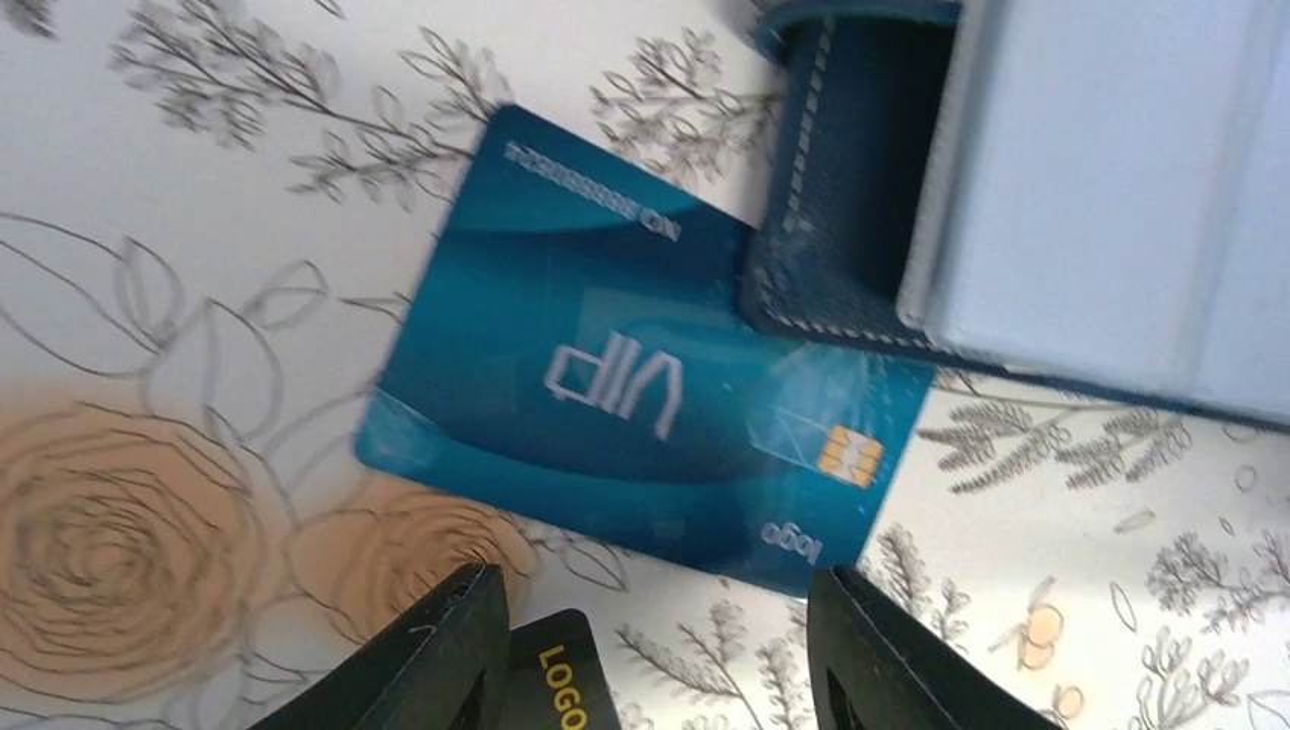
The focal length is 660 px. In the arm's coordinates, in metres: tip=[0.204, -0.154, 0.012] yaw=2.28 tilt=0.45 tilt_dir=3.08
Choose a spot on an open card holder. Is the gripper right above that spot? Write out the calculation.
Open card holder: pixel (1097, 198)
Spot straight below the gripper: (640, 572)
Offset right in the image ≈ 0.065 m
Offset up in the image ≈ 0.057 m
Image right, in the arm's axes = (cos(yaw), sin(yaw)) = (cos(2.28), sin(2.28)) = (-0.651, 0.759)
Image up, in the arm's axes = (-sin(yaw), cos(yaw)) = (-0.759, -0.651)
Move = offset right * image right + offset up * image up = 0.065 * (-0.651, 0.759) + 0.057 * (-0.759, -0.651) = (-0.086, 0.012) m
Goal = tip + move = (0.204, -0.154) + (-0.086, 0.012) = (0.118, -0.142) m
Distance to move = sqrt((-0.086)^2 + 0.012^2) = 0.087 m
Lined up (within 0.02 m)? 0.087 >= 0.02, so no
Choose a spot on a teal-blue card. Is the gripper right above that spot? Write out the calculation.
Teal-blue card: pixel (639, 396)
Spot straight below the gripper: (640, 572)
Offset right in the image ≈ 0.001 m
Offset up in the image ≈ 0.028 m
Image right, in the arm's axes = (cos(yaw), sin(yaw)) = (cos(2.28), sin(2.28)) = (-0.651, 0.759)
Image up, in the arm's axes = (-sin(yaw), cos(yaw)) = (-0.759, -0.651)
Move = offset right * image right + offset up * image up = 0.001 * (-0.651, 0.759) + 0.028 * (-0.759, -0.651) = (-0.022, -0.017) m
Goal = tip + move = (0.204, -0.154) + (-0.022, -0.017) = (0.182, -0.171) m
Distance to move = sqrt((-0.022)^2 + (-0.017)^2) = 0.028 m
Lined up (within 0.02 m)? 0.028 >= 0.02, so no
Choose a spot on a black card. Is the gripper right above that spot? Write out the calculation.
Black card: pixel (560, 685)
Spot straight below the gripper: (640, 572)
Offset right in the image ≈ -0.013 m
Offset up in the image ≈ -0.017 m
Image right, in the arm's axes = (cos(yaw), sin(yaw)) = (cos(2.28), sin(2.28)) = (-0.651, 0.759)
Image up, in the arm's axes = (-sin(yaw), cos(yaw)) = (-0.759, -0.651)
Move = offset right * image right + offset up * image up = -0.013 * (-0.651, 0.759) + (-0.017) * (-0.759, -0.651) = (0.021, 0.001) m
Goal = tip + move = (0.204, -0.154) + (0.021, 0.001) = (0.225, -0.153) m
Distance to move = sqrt(0.021^2 + 0.001^2) = 0.021 m
Lined up (within 0.02 m)? 0.021 >= 0.02, so no
